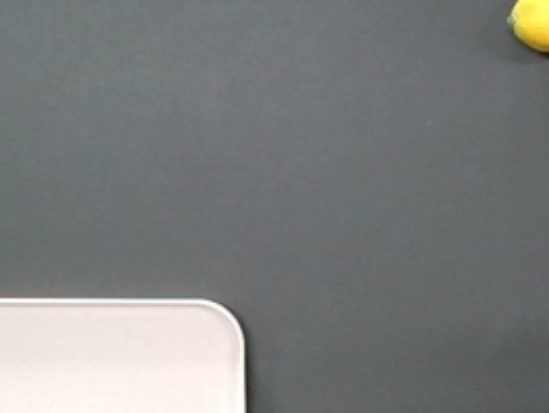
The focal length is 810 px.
**Question:** Please tell me the depth of the spot at pixel [193, 322] as seen from the camera. (Unit: cm)
**Answer:** 62.1

**Question:** please estimate depth for the spot at pixel [383, 378]
(Unit: cm)
**Answer:** 60.3

**Question:** Now find how far the spot at pixel [397, 284] is from the spot at pixel [203, 153]. (Unit: cm)
**Answer:** 17.2

**Question:** Calculate the distance from the spot at pixel [349, 144] to the spot at pixel [487, 149]. (Unit: cm)
**Answer:** 10.1

